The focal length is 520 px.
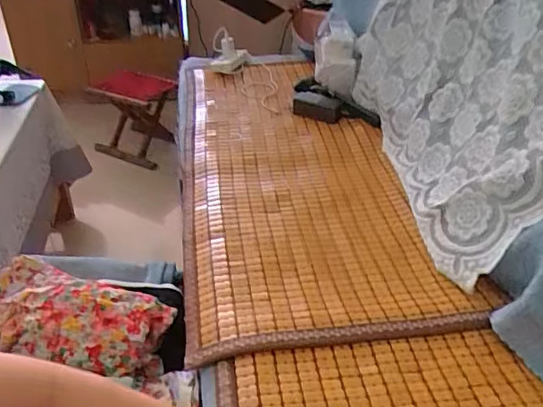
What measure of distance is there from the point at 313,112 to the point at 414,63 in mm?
297

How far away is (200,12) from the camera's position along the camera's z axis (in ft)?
7.83

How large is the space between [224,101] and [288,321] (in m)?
0.80

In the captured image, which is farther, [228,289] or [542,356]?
[228,289]

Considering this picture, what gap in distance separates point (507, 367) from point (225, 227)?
0.54 m

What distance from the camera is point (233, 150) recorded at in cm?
125.3

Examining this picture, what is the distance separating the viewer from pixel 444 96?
3.613 ft

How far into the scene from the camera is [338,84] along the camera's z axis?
1.42m

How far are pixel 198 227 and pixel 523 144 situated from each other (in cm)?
60.2

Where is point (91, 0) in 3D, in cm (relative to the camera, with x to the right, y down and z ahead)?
(-66.7, -75.4, 193.6)

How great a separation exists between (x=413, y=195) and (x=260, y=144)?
40.5 centimetres

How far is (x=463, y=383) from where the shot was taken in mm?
725

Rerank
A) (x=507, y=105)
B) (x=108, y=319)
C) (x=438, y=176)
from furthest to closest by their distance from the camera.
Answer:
(x=438, y=176)
(x=507, y=105)
(x=108, y=319)

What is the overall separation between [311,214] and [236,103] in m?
0.51

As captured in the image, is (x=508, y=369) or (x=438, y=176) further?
(x=438, y=176)

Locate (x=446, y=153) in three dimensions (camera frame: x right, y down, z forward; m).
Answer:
(0.348, -0.101, 1.041)

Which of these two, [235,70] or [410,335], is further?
[235,70]

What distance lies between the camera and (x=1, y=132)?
127.7cm

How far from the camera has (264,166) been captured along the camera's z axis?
3.859 feet

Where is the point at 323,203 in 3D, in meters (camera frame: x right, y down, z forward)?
(0.106, -0.001, 1.060)

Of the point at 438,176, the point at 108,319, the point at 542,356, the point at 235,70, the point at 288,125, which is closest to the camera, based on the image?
the point at 542,356

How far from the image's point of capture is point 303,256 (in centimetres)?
95.1

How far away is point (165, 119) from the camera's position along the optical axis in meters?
1.92
